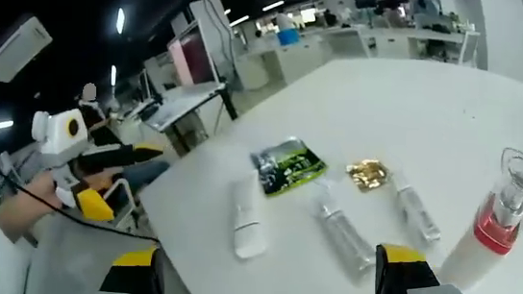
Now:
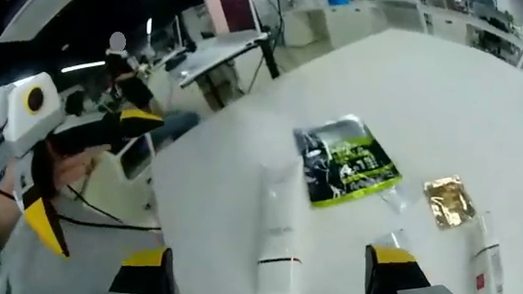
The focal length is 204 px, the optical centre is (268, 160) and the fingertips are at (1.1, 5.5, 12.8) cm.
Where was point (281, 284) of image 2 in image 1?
[251, 241]
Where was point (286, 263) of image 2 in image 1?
[254, 226]
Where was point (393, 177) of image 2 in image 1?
[322, 168]
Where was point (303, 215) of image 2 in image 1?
[261, 203]
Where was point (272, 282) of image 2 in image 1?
[245, 241]
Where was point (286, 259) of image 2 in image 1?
[253, 224]
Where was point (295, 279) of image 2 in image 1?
[260, 236]
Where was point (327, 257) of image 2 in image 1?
[281, 224]
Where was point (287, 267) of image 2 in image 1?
[255, 229]
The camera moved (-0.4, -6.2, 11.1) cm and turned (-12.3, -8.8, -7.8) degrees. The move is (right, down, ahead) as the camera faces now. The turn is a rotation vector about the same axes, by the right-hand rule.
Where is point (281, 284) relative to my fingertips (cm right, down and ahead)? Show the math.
In image 1: (251, 241)
Lens distortion: too large to triangulate
Estimated depth ≈ 15.5 cm
Right of the camera ≈ 1.1 cm
Down from the camera ≈ 10.9 cm
Offset = (right, down, depth) − fingertips = (1.1, 10.9, 15.5) − (1.1, 5.5, 12.8) = (0.0, 5.4, 2.7) cm
Between the fingers? no
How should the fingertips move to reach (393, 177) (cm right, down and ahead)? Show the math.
In image 1: (322, 168)
Lens distortion: noticeable, but triangulation still works here
Without the rotation = (322, 168) rotated by (12.3, 8.8, 7.8) degrees = (359, 133)
Disparity in y = 133 − 177 = -44 px
Pixels from centre = 133 − 160 = -27 px
Depth = (focal length × move down − pixels from centre × move ahead) / disparity = (204 × (-6.2) − (-27) × 11.1) / (-44) = (-1264.8 − (-299.7)) / (-44) = -965.1 / (-44) = 21.9 cm
Right of the camera ≈ 15.6 cm
Down from the camera ≈ 2.1 cm
Offset = (right, down, depth) − fingertips = (15.6, 2.1, 21.9) − (1.1, 5.5, 12.8) = (14.5, -3.4, 9.1) cm
Between the fingers? no
